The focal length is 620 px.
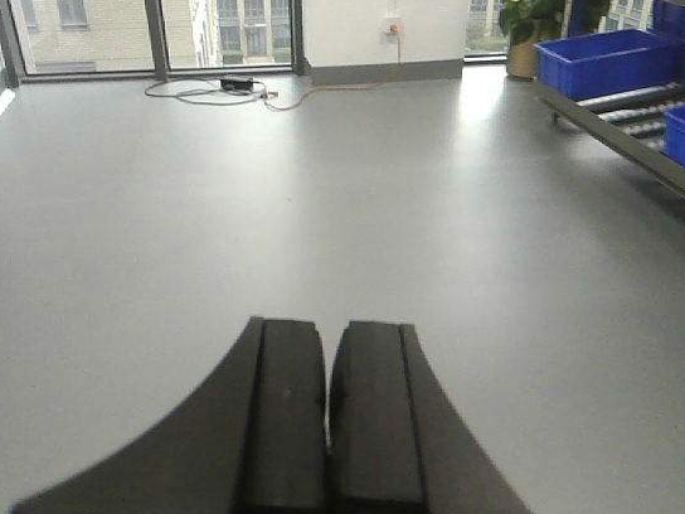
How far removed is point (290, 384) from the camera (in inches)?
4.58

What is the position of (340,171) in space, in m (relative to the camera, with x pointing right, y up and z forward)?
(-0.007, 0.350, 2.543)

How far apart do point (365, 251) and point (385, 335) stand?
1839 mm

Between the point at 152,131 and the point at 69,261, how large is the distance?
4.053ft

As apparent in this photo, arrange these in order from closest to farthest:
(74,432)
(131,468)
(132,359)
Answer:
(131,468) < (74,432) < (132,359)

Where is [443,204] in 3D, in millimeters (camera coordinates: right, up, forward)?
(367, 190, 2266)

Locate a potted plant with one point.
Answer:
[534, 4]

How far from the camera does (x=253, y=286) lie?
1792 mm

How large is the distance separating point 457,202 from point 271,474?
225.2 cm

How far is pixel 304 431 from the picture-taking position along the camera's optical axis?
10.6 cm

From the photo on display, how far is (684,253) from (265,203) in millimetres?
1382

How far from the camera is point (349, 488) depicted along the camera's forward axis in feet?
0.299

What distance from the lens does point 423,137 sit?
2.870 m

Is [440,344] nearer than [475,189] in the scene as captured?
Yes

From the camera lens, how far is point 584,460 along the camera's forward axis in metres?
1.258

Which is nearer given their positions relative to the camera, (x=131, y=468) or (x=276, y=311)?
(x=131, y=468)

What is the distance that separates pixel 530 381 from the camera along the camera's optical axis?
145.6 cm

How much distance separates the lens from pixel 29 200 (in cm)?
230.4
